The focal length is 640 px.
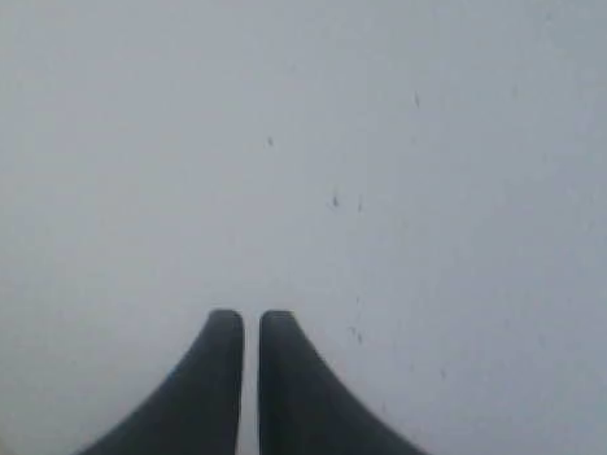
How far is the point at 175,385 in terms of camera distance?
0.09m

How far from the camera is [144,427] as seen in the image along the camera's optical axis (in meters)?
0.07

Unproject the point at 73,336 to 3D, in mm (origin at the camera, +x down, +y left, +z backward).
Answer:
(114, 241, -660)

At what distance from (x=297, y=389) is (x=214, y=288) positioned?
0.58 m

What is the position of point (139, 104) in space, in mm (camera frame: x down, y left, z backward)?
(-129, 171, -653)

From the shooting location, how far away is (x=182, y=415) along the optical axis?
0.250 feet

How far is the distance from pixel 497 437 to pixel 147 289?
0.37 metres

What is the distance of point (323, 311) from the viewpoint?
0.65m

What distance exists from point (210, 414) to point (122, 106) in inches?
24.53

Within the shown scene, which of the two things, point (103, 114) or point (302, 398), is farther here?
point (103, 114)

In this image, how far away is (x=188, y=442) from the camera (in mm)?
73

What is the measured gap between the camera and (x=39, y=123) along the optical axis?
0.66 m

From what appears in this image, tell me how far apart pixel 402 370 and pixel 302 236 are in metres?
0.16

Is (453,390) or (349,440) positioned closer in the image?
(349,440)

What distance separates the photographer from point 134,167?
656 millimetres

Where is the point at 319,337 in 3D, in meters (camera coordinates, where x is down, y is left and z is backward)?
(0.110, -0.016, -0.645)

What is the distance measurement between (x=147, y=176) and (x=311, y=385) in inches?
23.58

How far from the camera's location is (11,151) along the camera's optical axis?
660 millimetres

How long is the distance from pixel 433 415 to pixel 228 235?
0.27m

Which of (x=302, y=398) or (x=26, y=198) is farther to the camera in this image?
(x=26, y=198)

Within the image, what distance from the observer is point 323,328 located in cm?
64.6
